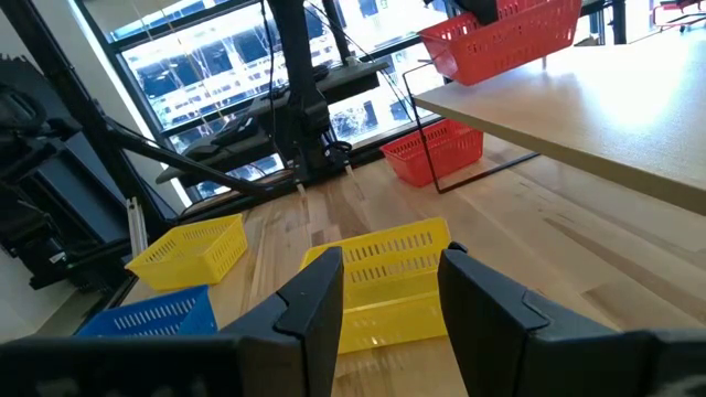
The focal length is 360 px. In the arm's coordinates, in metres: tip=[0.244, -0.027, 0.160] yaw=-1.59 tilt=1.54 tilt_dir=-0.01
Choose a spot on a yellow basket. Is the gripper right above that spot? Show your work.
Yellow basket: pixel (386, 277)
Spot straight below the gripper: below the picture
Gap right in the picture ≈ -0.033 m
Gap up in the picture ≈ 0.236 m
Picture right, in the arm's axes = (cos(yaw), sin(yaw)) = (cos(-1.59), sin(-1.59)) = (-0.019, -1.000)
Picture up, in the arm's axes = (-sin(yaw), cos(yaw)) = (1.000, -0.019)
Move = gap right × picture right + gap up × picture up = -0.033 × (-0.019, -1.000) + 0.236 × (1.000, -0.019) = (0.237, 0.029) m
Goal = tip + move = (0.244, -0.027) + (0.237, 0.029) = (0.481, 0.002) m
Length of the move = √(0.237² + 0.029²) = 0.239 m
Lined up (within 0.02 m)? 0.239 ≥ 0.02, so no
